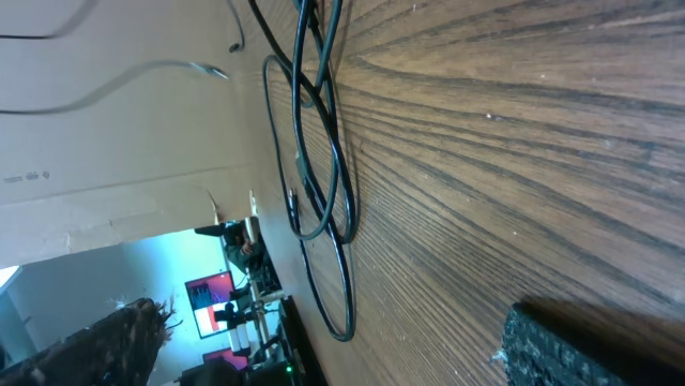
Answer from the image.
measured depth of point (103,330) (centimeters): 7
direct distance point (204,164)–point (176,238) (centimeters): 342
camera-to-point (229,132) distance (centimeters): 94
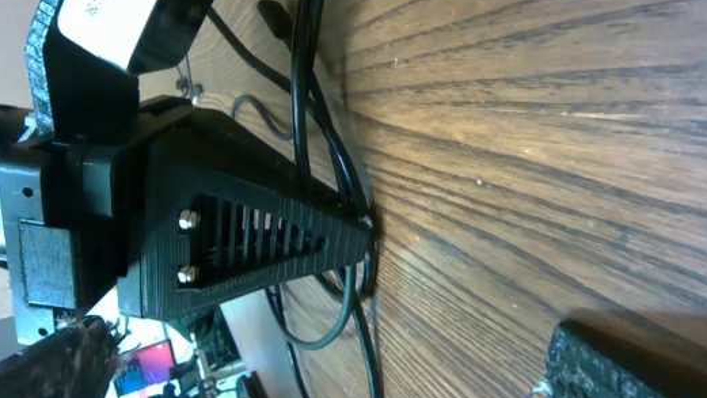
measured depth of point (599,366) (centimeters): 8
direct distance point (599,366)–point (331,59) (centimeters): 14
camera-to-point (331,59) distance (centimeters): 17
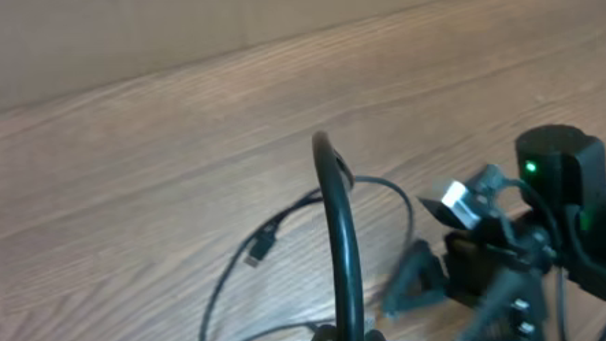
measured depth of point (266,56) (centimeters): 66
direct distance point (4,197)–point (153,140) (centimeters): 17
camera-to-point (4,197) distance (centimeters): 52
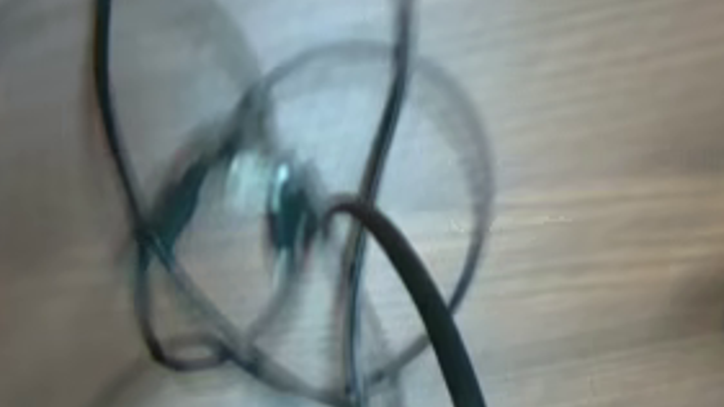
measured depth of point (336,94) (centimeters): 36
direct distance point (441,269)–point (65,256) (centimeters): 15
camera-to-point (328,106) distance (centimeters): 36
